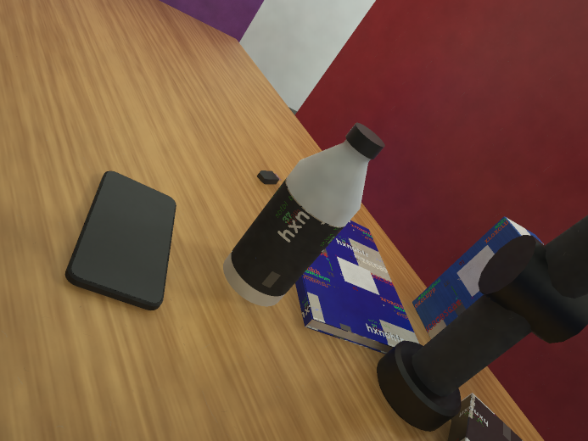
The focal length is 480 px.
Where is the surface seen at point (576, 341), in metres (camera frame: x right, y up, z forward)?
(0.492, -0.211, 0.823)

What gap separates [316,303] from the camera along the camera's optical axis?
1.543ft

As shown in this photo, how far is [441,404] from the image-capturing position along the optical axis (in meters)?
0.427

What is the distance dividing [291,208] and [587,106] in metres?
0.734

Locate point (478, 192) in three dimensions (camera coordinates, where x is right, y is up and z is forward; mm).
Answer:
(379, 58, 980)

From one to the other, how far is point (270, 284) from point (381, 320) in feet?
0.528

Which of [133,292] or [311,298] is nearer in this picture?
[133,292]

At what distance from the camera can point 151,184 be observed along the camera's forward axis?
477 mm

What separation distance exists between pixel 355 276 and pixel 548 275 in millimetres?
230

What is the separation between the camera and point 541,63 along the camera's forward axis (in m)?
0.923

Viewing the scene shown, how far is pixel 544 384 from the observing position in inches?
33.47

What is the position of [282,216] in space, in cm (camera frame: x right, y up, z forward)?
(-0.9, 0.3, 39.5)

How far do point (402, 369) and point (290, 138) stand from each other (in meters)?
0.488

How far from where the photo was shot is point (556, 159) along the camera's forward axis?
0.883 metres

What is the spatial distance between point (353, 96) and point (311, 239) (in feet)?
3.032

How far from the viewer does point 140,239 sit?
39.5 centimetres

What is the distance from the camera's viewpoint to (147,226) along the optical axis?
0.413m

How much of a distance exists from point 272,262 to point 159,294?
98 millimetres

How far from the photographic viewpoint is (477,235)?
3.182ft

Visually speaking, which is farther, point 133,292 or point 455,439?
point 455,439
